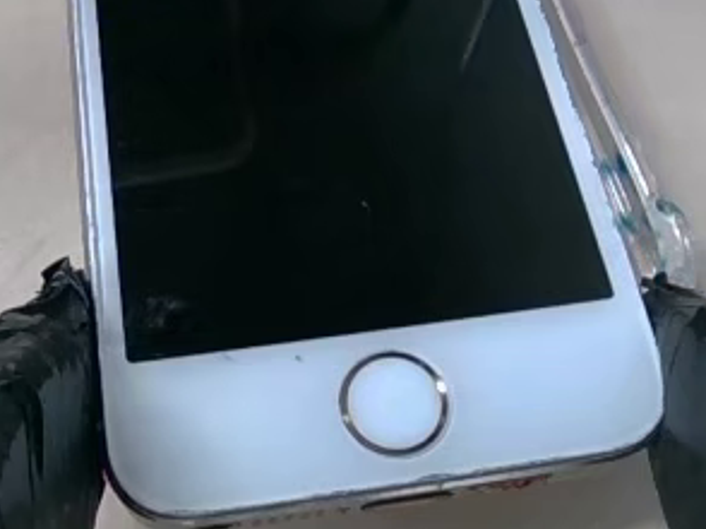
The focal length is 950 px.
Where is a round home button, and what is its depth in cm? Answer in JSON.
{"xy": [395, 395], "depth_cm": 9.4}
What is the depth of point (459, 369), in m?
0.095
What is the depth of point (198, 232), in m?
0.102
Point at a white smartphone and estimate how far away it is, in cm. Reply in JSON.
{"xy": [368, 299], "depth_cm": 9.8}
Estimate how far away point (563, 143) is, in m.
0.107
